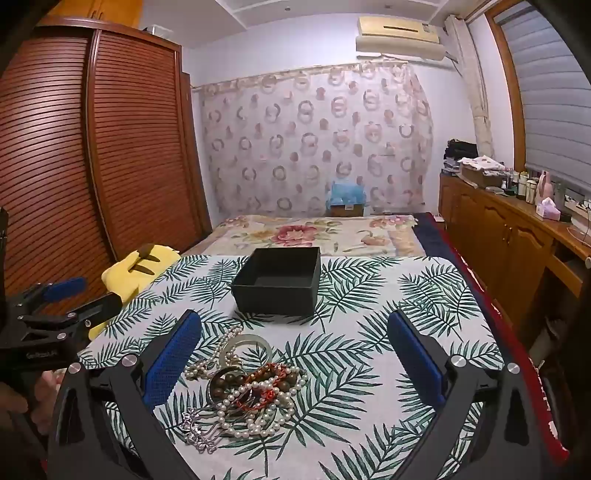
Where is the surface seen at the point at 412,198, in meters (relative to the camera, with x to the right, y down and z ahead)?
(1.161, -0.497, 1.991)

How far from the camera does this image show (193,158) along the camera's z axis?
138.2 centimetres

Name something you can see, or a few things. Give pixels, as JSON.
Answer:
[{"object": "box", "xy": [279, 281]}]

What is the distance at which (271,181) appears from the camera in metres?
2.236

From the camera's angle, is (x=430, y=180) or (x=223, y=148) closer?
(x=430, y=180)

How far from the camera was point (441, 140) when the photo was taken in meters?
1.702

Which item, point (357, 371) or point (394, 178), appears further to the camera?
point (394, 178)

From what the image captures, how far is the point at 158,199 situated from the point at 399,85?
2.209 metres

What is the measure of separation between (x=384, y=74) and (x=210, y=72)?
180.5 cm

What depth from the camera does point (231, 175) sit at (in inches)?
89.23

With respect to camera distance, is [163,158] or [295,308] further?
[163,158]

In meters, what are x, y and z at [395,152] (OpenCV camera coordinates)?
(0.954, -0.913, 1.863)

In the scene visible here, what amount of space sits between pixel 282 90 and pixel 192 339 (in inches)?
91.70

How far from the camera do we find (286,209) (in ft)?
7.659

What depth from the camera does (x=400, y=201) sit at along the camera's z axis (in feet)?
6.673

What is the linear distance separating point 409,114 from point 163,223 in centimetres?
220.8

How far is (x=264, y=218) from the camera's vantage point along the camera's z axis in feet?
5.391

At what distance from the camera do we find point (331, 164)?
6.812 ft
